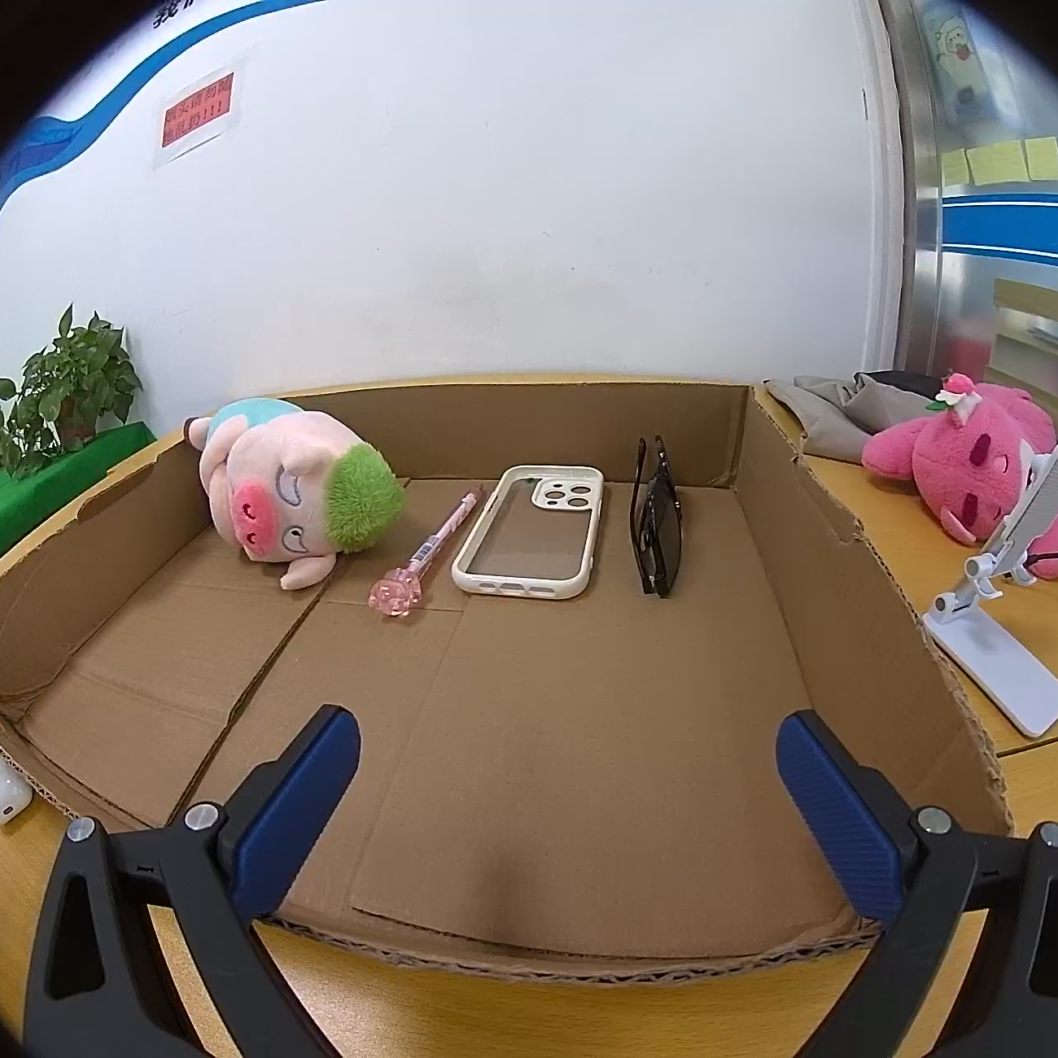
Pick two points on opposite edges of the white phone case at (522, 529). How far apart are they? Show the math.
Physical size ≈ 7.9 cm
Opposite edges: (474, 525), (597, 536)
Size in pixels = √((597 - 474)² + (536 - 525)²) = 123 px
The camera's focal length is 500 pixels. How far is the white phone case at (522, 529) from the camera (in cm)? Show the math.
Depth = focal length · physical size / size in pixels = 500 · 7.9 / 123 = 32.1 cm
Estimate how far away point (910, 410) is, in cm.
49.8
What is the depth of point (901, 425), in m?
0.41
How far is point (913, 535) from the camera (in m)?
0.33
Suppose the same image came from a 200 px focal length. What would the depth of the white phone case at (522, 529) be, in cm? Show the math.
Depth = focal length · physical size / size in pixels = 200 · 7.9 / 123 = 12.8 cm
